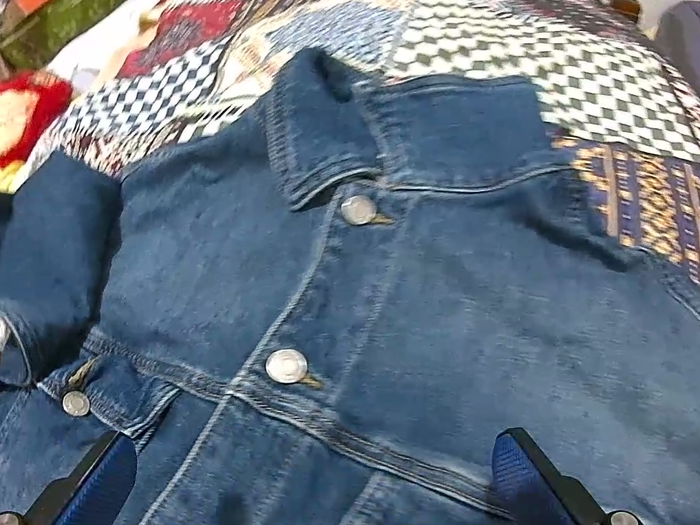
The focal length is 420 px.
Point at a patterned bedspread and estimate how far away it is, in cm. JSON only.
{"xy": [397, 3], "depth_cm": 32.1}
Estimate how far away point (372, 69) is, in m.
0.28
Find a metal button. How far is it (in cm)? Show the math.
Position in the image: (286, 366)
Edge pixels: (265, 366), (307, 366)
Size in the image = 307 - 265 = 42 px
Actual size ≈ 1.9 cm
Depth = focal length * actual size / size in the image = 420 * 1.9 / 42 = 19.0 cm
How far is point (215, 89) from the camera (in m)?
0.35
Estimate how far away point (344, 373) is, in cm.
19.2
